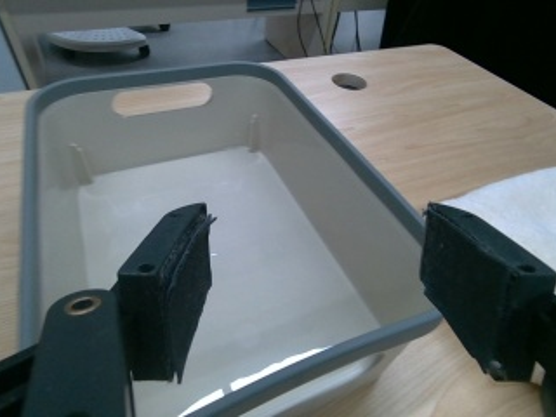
> In this picture, how far from the camera is pixel 75,44, in millimetres? Reply in plain English.
Relative to the camera, pixel 75,44 sits at a depth of 1616 millimetres.
> What is the distance between the camera and pixel 320,244, in millimetres? Reply in plain English.
Along the camera's viewing axis, pixel 320,244 is 302 millimetres out.
> Locate the bin with one point.
242,247
